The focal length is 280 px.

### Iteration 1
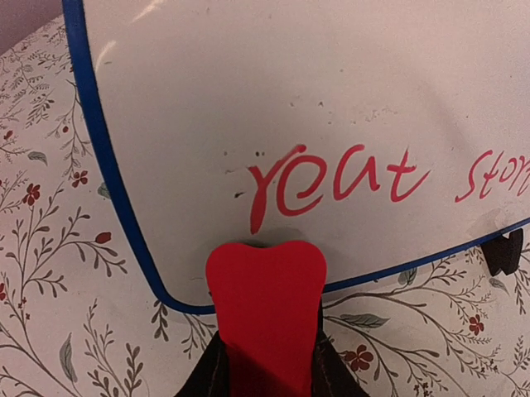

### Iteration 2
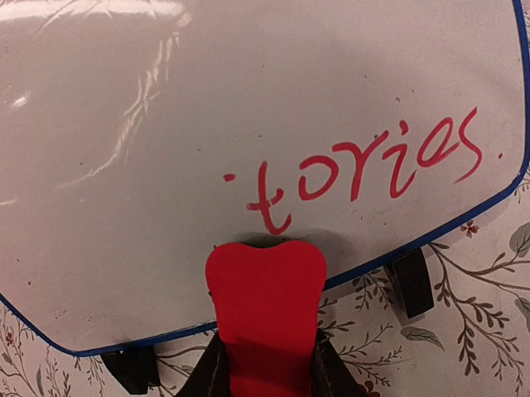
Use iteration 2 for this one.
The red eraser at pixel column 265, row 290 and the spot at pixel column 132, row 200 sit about 52 mm from each other.
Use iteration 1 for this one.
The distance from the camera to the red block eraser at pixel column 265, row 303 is 82 mm.
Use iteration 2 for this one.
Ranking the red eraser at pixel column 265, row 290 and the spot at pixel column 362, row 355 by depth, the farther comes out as the spot at pixel column 362, row 355.
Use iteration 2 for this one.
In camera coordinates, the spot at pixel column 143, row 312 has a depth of 115 mm.
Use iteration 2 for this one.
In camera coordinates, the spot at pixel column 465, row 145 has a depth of 93 mm.
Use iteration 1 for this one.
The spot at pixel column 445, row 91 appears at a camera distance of 84 mm.
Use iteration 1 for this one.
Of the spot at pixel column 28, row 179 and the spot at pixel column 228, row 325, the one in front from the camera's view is the spot at pixel column 228, row 325.
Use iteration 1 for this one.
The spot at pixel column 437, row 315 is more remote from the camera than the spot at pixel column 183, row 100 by 71 mm.
